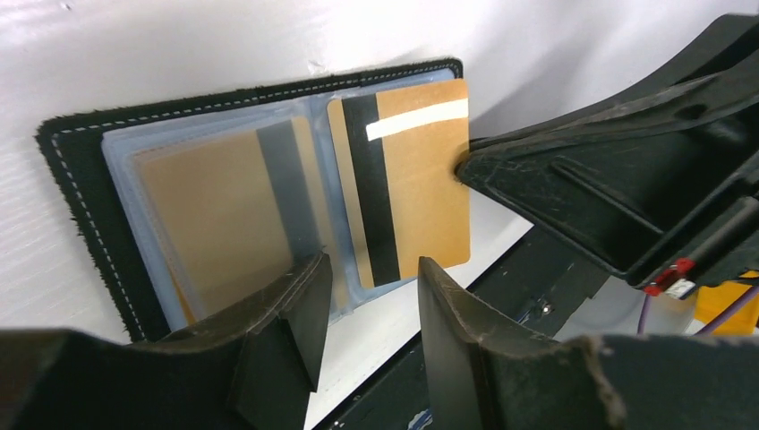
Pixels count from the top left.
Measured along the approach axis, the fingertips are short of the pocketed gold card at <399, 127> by 1.5 in.
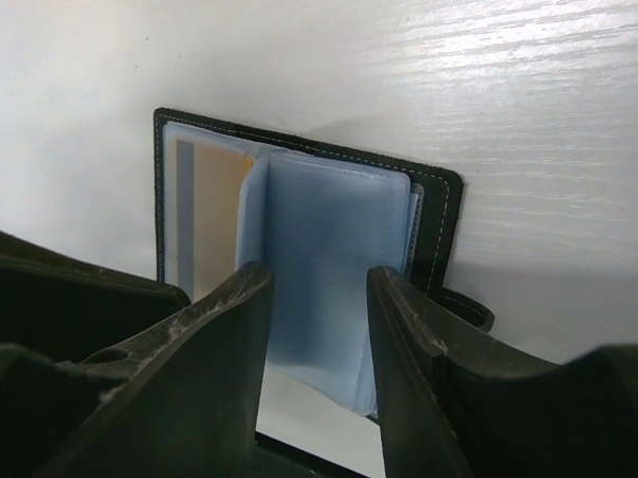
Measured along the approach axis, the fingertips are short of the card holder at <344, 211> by 1.2 in.
